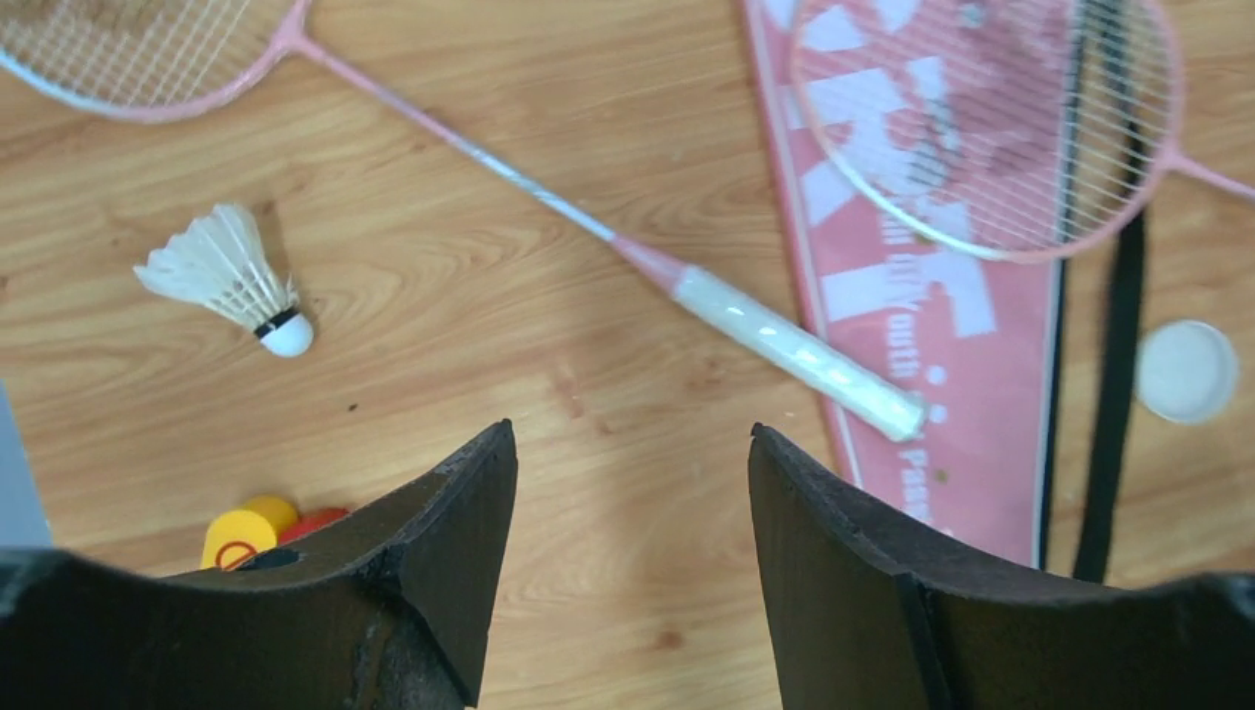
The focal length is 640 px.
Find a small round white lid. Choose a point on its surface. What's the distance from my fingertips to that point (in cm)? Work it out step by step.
Where the fingertips would meet: at (633, 436), depth: about 14.9 cm
Small round white lid: at (1187, 358), depth: about 41.2 cm
Ahead = object depth - fingertip depth = 41.2 - 14.9 = 26.3 cm
Right of the fingertips: about 35.9 cm
Down from the fingertips: about -1.9 cm
Total distance = sqrt(ahead^2 + right^2 + down^2) = sqrt(26.3^2 + 35.9^2 + (-1.9)^2) = 44.5 cm
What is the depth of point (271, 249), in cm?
38.0
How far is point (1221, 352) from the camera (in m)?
0.41
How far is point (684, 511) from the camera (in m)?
0.40
